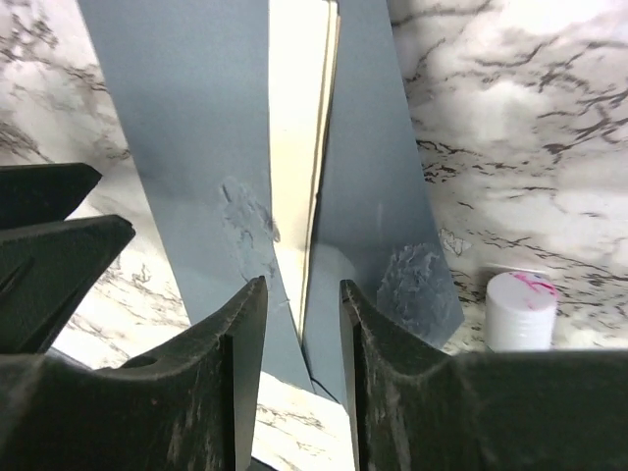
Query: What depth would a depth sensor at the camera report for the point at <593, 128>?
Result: 95 mm
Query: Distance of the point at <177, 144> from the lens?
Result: 170 mm
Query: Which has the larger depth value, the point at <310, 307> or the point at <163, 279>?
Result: the point at <163, 279>
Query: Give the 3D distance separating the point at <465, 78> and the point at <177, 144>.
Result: 122 mm
